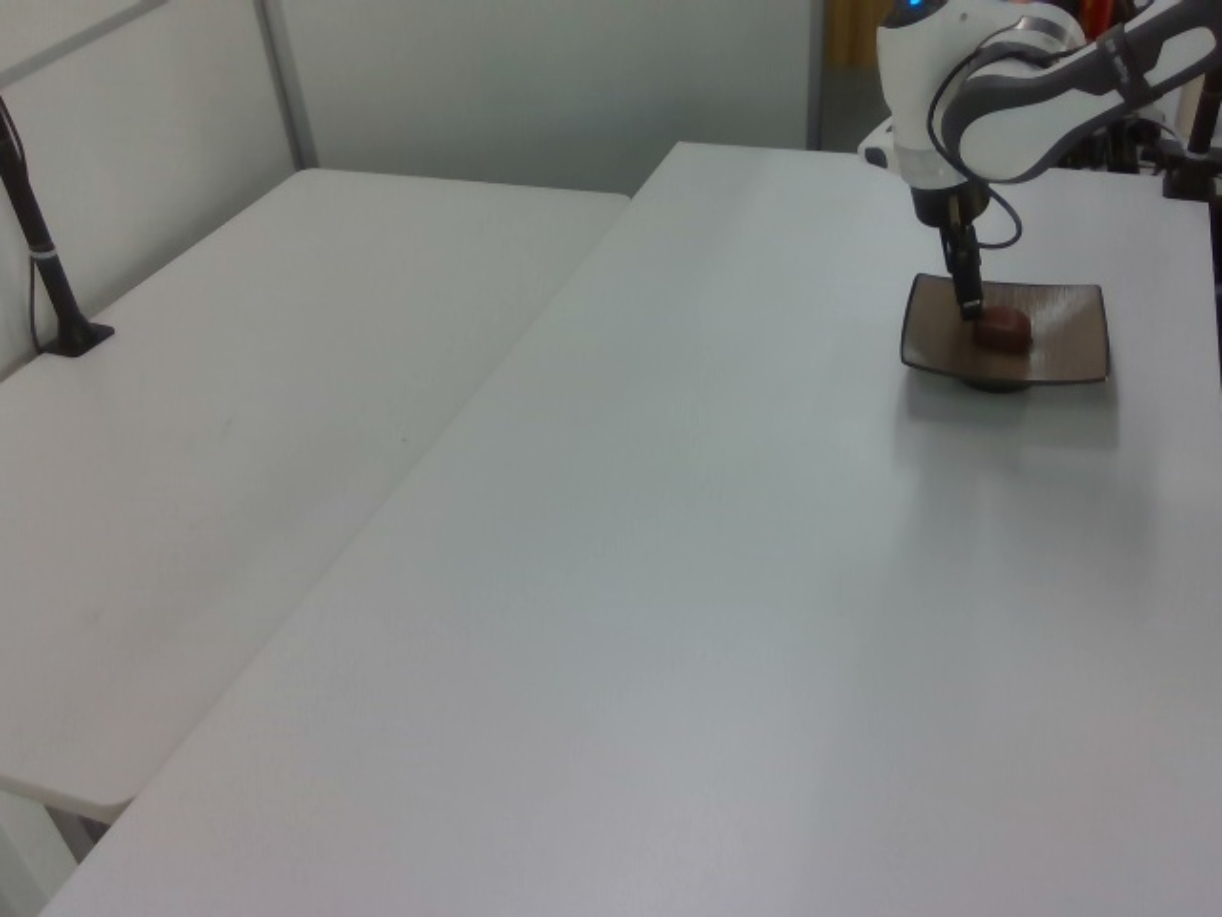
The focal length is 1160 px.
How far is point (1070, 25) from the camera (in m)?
1.031
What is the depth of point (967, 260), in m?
1.179
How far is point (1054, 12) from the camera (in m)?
1.034
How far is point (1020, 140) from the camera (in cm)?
97.7
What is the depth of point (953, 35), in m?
1.040
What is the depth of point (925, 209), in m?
1.187
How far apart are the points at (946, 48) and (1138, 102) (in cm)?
18.5
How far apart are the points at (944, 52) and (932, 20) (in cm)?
3.2
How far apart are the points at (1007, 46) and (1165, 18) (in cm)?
14.8
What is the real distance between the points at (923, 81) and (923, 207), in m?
0.155
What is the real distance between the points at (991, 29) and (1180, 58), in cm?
18.2
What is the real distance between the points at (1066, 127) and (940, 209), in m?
0.217
